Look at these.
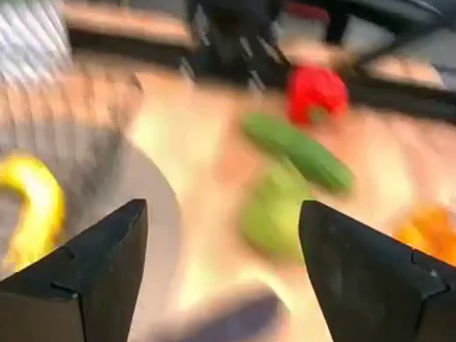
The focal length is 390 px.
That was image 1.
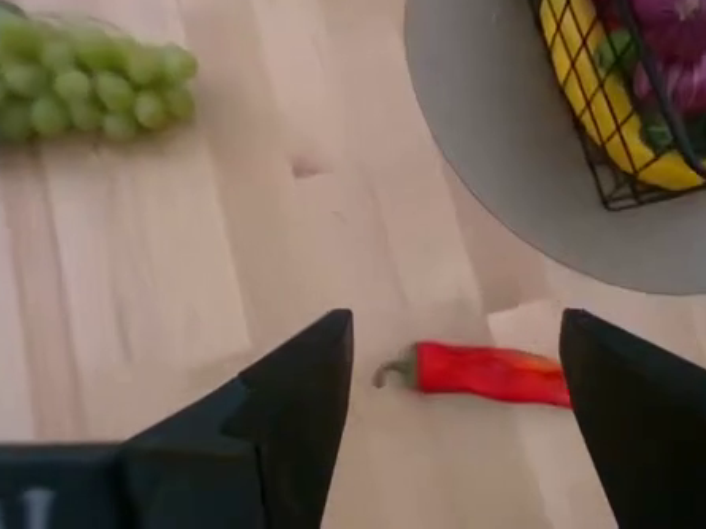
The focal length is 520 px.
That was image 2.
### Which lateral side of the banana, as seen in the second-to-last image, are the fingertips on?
Right

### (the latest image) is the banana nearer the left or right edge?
Right

